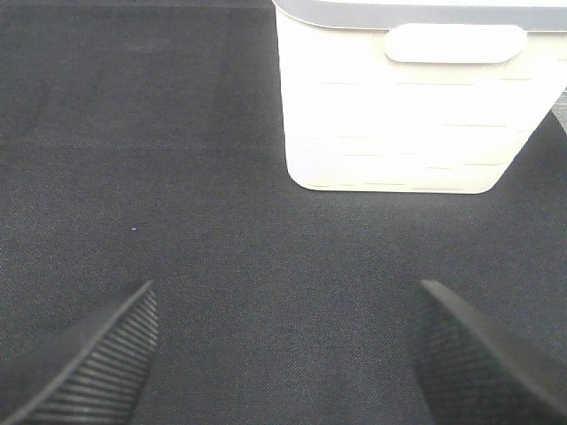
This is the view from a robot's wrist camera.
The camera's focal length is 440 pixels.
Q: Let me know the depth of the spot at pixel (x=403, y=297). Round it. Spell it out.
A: thirty-eight centimetres
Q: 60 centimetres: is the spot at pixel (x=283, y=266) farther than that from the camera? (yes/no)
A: no
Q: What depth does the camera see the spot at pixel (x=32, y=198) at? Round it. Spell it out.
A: forty-five centimetres
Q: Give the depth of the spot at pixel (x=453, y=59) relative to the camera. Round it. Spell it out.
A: thirty centimetres
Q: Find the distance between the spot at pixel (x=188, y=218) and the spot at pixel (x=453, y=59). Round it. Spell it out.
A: twenty-seven centimetres
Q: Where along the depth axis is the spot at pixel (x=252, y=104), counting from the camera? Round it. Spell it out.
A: fifty-four centimetres
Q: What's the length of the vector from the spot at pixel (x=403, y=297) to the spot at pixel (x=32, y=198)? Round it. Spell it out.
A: thirty-seven centimetres
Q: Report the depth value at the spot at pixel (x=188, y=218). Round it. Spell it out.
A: forty-three centimetres
